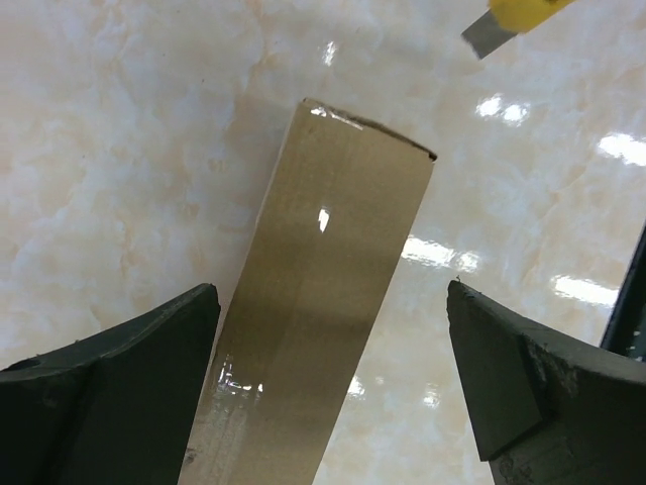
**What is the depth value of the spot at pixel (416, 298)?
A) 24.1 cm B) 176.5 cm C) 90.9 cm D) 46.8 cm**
A

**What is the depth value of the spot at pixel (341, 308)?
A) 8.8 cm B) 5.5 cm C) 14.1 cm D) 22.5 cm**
C

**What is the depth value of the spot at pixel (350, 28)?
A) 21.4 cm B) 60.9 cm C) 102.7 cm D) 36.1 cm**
A

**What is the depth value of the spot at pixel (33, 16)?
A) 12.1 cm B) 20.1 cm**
B

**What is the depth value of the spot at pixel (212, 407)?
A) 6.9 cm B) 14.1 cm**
B

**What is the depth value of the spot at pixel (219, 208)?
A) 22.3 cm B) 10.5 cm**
A

